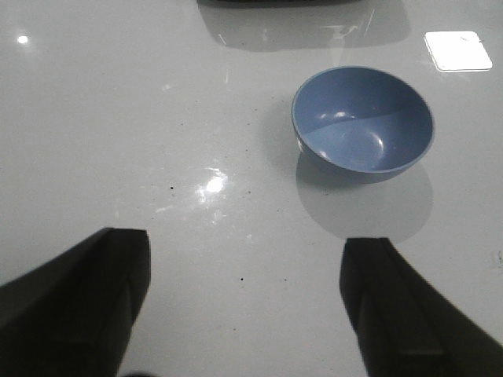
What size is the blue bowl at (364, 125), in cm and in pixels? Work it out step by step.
Physical span: about 13.2 cm
Edges: (293, 100), (429, 147)
Span in pixels = sqrt((429 - 293)^2 + (147 - 100)^2) = 144 px
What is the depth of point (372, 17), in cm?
54.4
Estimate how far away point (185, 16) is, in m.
0.541
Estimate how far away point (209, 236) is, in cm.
35.7
